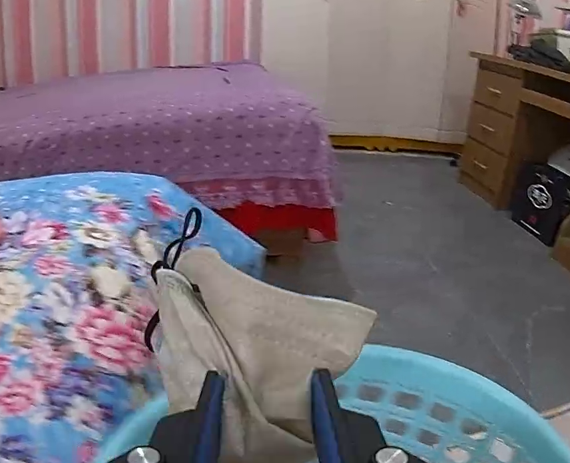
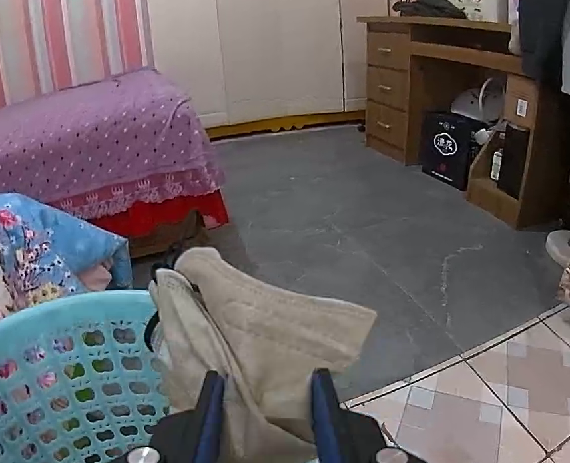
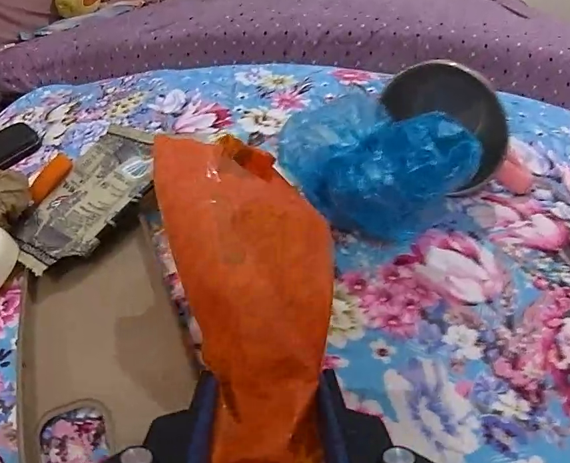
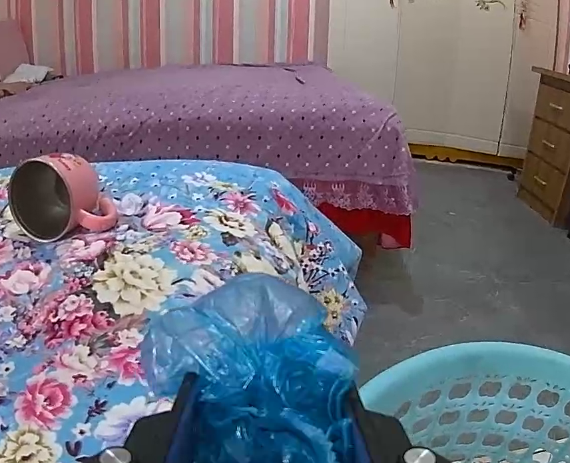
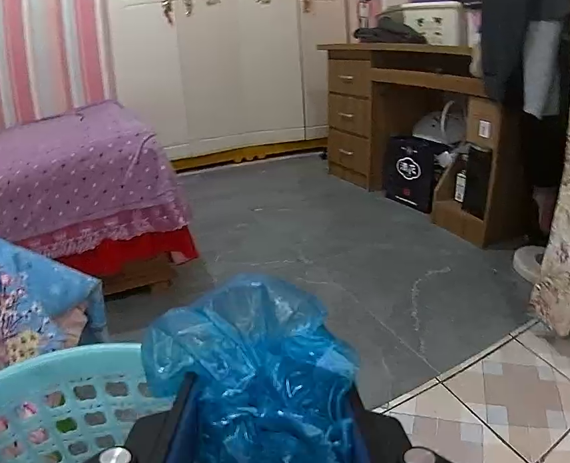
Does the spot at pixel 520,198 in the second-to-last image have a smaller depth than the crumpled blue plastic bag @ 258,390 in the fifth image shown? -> No.
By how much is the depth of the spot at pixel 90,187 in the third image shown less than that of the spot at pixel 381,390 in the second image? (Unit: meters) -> 0.5 m.
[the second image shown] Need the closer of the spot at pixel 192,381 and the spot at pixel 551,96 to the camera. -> The spot at pixel 192,381.
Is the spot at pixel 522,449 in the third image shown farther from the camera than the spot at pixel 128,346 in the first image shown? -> No.
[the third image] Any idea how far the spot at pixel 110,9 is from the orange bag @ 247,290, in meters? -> 2.0 m.
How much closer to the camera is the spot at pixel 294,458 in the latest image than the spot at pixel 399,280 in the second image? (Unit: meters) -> 1.0 m.
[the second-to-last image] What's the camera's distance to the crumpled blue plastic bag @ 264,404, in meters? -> 0.1 m.
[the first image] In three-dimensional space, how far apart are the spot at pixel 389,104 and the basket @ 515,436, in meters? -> 2.5 m.
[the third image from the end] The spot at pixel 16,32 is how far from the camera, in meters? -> 1.4 m.
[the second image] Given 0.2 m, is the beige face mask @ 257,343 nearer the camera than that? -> Yes.
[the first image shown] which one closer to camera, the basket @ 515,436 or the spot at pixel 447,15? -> The basket @ 515,436.
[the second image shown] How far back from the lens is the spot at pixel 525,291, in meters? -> 1.0 m.
